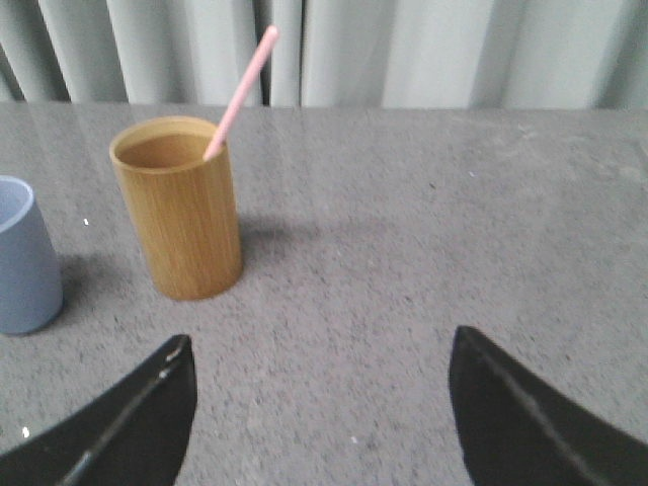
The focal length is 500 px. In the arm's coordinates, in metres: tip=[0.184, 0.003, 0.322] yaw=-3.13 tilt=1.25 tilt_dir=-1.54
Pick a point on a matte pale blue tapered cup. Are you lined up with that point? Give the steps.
Matte pale blue tapered cup: at (30, 272)
Going straight down, the gripper lands: below the image
Gap right in the image ≈ -0.222 m
Gap up in the image ≈ 0.192 m
Image right, in the arm's axes = (cos(yaw), sin(yaw)) = (cos(-3.13), sin(-3.13)) = (-1.000, -0.012)
Image up, in the arm's axes = (-sin(yaw), cos(yaw)) = (0.012, -1.000)
Move = gap right × image right + gap up × image up = -0.222 × (-1.000, -0.012) + 0.192 × (0.012, -1.000) = (0.224, -0.189) m
New position = tip + move = (0.184, 0.003) + (0.224, -0.189) = (0.408, -0.186) m
Distance to move = √(0.224² + (-0.189)²) = 0.293 m
Lined up (within 0.02 m)? 0.293 ≥ 0.02, so no
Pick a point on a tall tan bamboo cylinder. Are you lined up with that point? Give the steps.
Tall tan bamboo cylinder: at (178, 194)
Going straight down, the gripper lands: below the image
Gap right in the image ≈ -0.110 m
Gap up in the image ≈ 0.215 m
Image right, in the arm's axes = (cos(yaw), sin(yaw)) = (cos(-3.13), sin(-3.13)) = (-1.000, -0.012)
Image up, in the arm's axes = (-sin(yaw), cos(yaw)) = (0.012, -1.000)
Move = gap right × image right + gap up × image up = -0.110 × (-1.000, -0.012) + 0.215 × (0.012, -1.000) = (0.113, -0.214) m
New position = tip + move = (0.184, 0.003) + (0.113, -0.214) = (0.297, -0.211) m
Distance to move = √(0.113² + (-0.214)²) = 0.242 m
Lined up (within 0.02 m)? 0.242 ≥ 0.02, so no
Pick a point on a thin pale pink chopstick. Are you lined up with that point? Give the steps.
Thin pale pink chopstick: at (270, 34)
Going straight down, the gripper lands: below the image
Gap right in the image ≈ -0.035 m
Gap up in the image ≈ 0.250 m
Image right, in the arm's axes = (cos(yaw), sin(yaw)) = (cos(-3.13), sin(-3.13)) = (-1.000, -0.012)
Image up, in the arm's axes = (-sin(yaw), cos(yaw)) = (0.012, -1.000)
Move = gap right × image right + gap up × image up = -0.035 × (-1.000, -0.012) + 0.250 × (0.012, -1.000) = (0.038, -0.250) m
New position = tip + move = (0.184, 0.003) + (0.038, -0.250) = (0.222, -0.247) m
Distance to move = √(0.038² + (-0.250)²) = 0.253 m
Lined up (within 0.02 m)? 0.253 ≥ 0.02, so no
